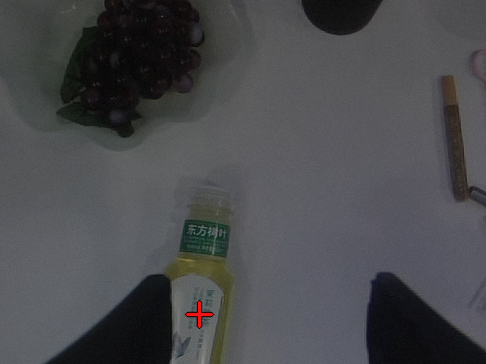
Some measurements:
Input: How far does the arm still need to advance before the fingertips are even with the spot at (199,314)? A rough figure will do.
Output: 22 cm
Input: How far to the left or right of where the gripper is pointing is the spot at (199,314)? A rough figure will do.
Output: Left: 5 cm
